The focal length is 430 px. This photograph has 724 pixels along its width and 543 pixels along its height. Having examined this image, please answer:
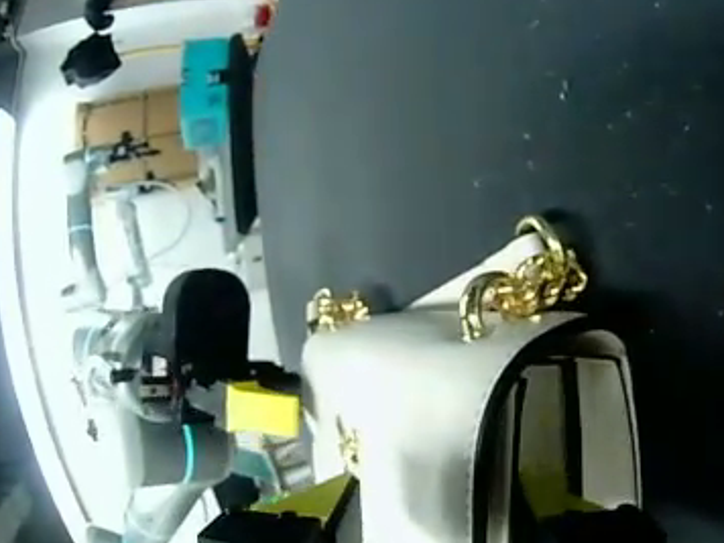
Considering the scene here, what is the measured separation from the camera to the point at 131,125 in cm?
282.2

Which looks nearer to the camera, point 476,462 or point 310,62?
point 476,462

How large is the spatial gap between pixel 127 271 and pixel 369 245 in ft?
7.429

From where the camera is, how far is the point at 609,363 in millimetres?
99

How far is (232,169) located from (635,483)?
137.3 cm

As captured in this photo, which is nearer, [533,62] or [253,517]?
[253,517]

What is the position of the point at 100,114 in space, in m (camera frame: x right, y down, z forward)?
(-2.055, -1.235, 2.744)

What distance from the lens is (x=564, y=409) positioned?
0.100 meters

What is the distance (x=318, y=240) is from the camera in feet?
1.252

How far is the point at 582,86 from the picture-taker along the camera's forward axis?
4.06 inches

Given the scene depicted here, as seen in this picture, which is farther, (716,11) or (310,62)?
(310,62)

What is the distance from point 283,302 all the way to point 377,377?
483 mm

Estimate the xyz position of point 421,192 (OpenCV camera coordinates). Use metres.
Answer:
(0.027, -0.037, 0.198)

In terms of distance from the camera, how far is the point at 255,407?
0.699ft

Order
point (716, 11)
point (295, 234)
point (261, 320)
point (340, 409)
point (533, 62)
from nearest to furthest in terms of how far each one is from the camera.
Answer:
point (716, 11) < point (533, 62) < point (340, 409) < point (295, 234) < point (261, 320)

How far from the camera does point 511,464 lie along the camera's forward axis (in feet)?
0.282

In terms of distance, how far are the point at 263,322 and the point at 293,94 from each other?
2618 mm

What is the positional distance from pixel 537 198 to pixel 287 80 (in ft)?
1.324

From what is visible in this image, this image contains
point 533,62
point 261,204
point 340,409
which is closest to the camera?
point 533,62

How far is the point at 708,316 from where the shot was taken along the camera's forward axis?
0.245ft

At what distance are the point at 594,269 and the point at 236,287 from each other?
0.277 meters

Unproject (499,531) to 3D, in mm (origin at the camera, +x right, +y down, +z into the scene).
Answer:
(30, 60, 83)

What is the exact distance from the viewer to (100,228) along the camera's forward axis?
2.268 metres
